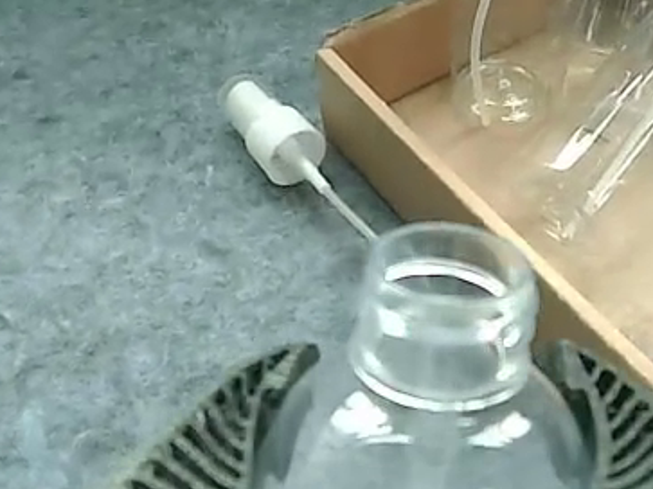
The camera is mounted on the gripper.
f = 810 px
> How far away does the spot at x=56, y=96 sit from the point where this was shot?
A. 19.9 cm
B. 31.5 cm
B
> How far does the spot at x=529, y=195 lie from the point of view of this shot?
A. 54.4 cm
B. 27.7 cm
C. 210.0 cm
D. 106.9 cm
B
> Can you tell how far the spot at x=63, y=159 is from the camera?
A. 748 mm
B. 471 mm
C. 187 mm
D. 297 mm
D
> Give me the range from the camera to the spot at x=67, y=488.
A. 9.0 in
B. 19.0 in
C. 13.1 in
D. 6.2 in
A
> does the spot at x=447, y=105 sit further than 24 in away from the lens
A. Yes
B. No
B
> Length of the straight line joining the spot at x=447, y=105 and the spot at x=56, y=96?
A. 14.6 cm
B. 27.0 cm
A
